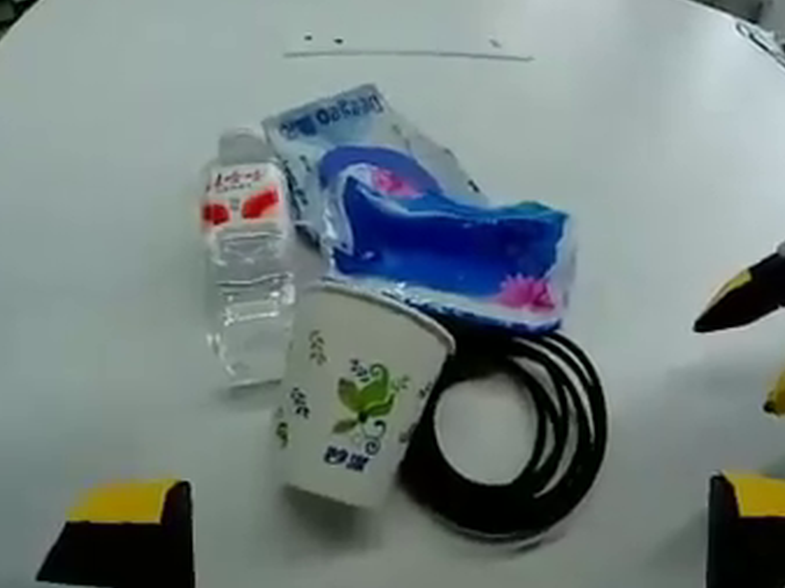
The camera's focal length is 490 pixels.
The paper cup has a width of 57 mm.
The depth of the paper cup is 185 mm.
